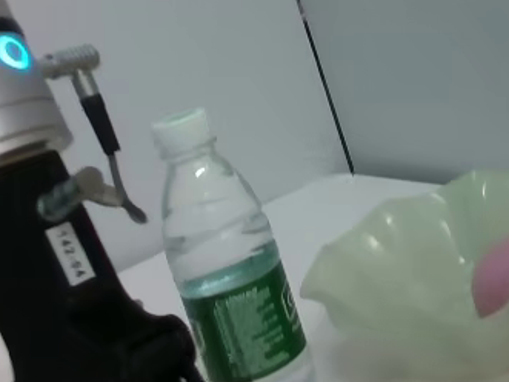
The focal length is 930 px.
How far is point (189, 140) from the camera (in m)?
0.51
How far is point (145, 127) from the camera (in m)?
0.92
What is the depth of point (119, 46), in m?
0.90
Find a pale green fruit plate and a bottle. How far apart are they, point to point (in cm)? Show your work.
Pale green fruit plate: pixel (389, 282), depth ~ 60.4 cm
Bottle: pixel (222, 251), depth ~ 50.7 cm
Offset across the image ~ 10.2 cm
Depth offset = 60.4 - 50.7 = 9.7 cm
Total distance = sqrt(offset across the image**2 + depth offset**2) = sqrt(10.2**2 + 9.7**2) = 14.1 cm
